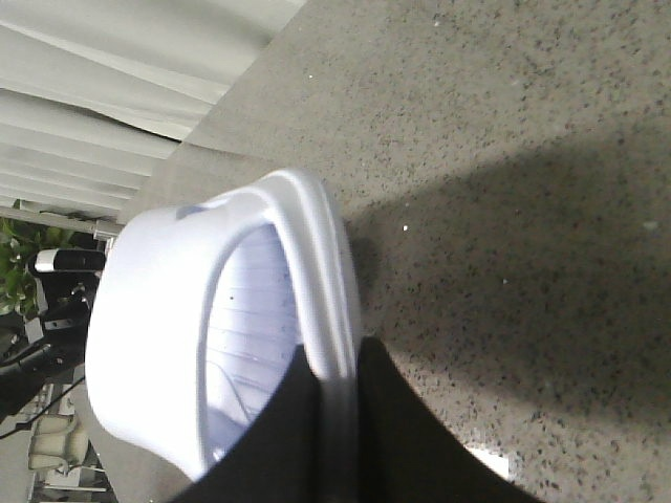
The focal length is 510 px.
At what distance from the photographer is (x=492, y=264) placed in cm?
24.5

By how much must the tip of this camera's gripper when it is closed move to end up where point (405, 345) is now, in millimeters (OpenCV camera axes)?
(36, 27, 170)

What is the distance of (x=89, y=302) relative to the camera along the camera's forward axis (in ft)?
1.67

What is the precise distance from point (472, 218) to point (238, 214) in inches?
6.44

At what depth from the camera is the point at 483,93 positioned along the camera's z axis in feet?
0.90

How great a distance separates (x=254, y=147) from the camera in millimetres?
594

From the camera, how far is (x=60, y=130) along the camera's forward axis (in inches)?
37.37

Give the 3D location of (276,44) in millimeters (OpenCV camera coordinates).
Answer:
(-73, -227, 597)

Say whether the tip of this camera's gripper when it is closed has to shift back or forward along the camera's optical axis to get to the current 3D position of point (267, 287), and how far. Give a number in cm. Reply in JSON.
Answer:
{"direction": "forward", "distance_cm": 4.7}

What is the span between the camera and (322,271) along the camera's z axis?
0.354ft

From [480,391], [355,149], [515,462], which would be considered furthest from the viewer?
[355,149]

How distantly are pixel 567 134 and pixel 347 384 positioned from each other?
177mm

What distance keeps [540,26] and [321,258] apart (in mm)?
203

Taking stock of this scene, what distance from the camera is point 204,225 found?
134 mm

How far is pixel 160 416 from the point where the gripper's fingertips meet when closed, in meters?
0.05

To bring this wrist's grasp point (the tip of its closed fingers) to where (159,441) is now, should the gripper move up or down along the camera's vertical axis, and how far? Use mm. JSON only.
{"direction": "down", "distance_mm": 18}

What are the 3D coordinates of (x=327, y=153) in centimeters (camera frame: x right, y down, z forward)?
(-1.0, -7.2, 42.1)

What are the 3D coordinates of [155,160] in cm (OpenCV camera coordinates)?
(-39.7, -17.2, 111.4)

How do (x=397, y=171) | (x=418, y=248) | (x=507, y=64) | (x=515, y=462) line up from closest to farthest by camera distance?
1. (x=515, y=462)
2. (x=507, y=64)
3. (x=418, y=248)
4. (x=397, y=171)

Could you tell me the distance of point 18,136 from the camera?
1020 millimetres

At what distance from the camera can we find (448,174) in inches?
11.24

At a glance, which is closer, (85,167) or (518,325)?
(518,325)

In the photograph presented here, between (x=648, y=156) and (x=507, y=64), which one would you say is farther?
(x=507, y=64)

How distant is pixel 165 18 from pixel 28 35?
0.19 m

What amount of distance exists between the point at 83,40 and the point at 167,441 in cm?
65.0

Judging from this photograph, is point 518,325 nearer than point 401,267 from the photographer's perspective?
Yes

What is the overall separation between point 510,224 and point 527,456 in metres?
0.10
